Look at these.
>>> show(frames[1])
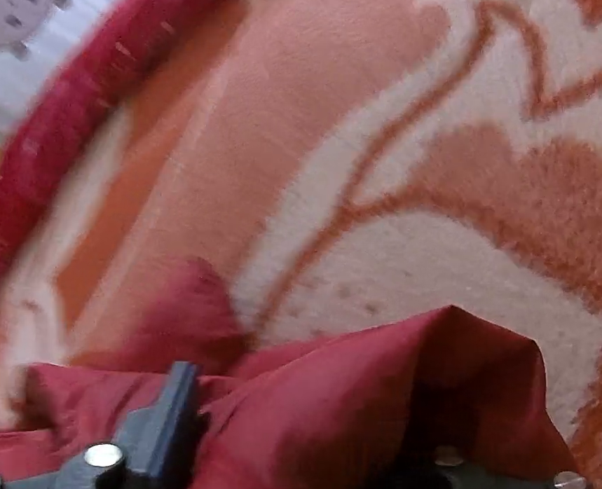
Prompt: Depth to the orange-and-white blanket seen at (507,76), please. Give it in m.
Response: That's 0.215 m.

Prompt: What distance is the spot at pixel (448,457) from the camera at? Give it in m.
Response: Depth: 0.080 m.

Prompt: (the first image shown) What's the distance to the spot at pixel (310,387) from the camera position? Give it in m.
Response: About 0.090 m.

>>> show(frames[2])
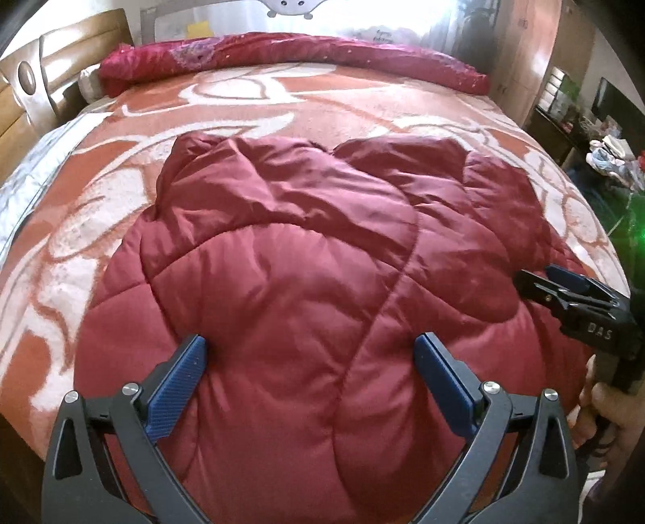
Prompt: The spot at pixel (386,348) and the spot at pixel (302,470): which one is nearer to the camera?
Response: Pretty sure it's the spot at pixel (302,470).

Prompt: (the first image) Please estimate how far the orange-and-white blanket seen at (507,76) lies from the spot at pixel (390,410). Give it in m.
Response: Estimated: 0.211 m.

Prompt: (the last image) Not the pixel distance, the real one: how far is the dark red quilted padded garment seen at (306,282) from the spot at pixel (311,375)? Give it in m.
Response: Looks like 0.042 m.

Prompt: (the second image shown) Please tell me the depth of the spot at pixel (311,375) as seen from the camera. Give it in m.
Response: The depth is 0.091 m.

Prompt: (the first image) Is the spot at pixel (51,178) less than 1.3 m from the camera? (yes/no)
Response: yes

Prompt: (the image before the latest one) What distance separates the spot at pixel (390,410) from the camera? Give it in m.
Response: 0.085 m from the camera.

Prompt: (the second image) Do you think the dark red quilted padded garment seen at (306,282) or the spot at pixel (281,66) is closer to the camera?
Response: The dark red quilted padded garment seen at (306,282) is closer.

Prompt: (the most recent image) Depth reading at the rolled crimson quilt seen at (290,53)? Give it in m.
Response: Roughly 0.670 m from the viewpoint.

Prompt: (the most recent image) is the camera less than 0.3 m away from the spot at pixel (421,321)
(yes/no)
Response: yes

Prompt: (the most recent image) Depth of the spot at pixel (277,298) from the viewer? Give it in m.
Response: Depth: 0.108 m.

